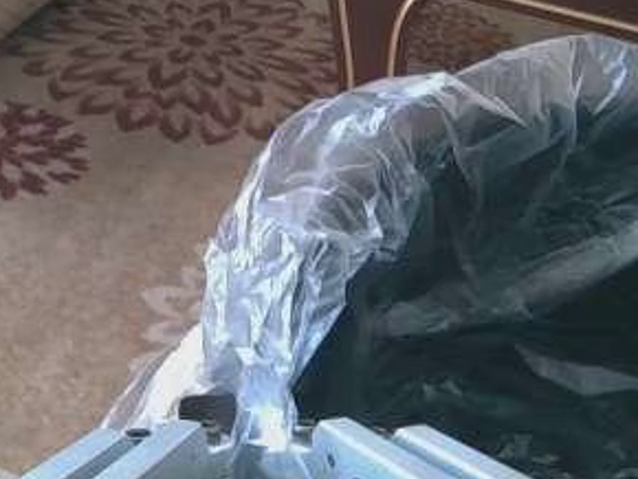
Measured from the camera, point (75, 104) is 111.5 cm away.
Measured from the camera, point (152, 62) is 125.3 cm away.
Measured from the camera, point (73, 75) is 117.0 cm away.
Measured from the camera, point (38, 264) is 85.9 cm away.
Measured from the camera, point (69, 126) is 107.3 cm away.
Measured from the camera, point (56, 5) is 132.8 cm away.
